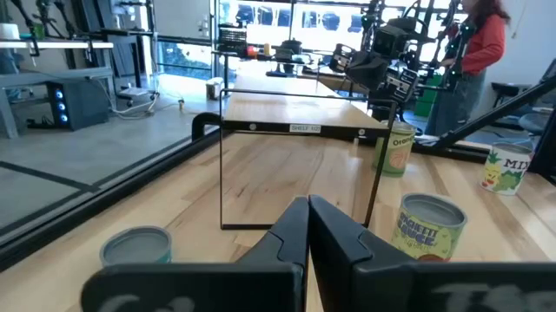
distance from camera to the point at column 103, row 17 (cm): 358.1
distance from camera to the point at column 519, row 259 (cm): 35.8
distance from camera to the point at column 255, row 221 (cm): 38.9
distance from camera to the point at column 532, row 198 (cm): 51.7
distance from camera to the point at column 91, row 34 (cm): 334.1
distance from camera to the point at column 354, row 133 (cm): 33.5
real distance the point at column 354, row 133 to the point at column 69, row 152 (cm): 296.1
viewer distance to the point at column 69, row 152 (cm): 251.9
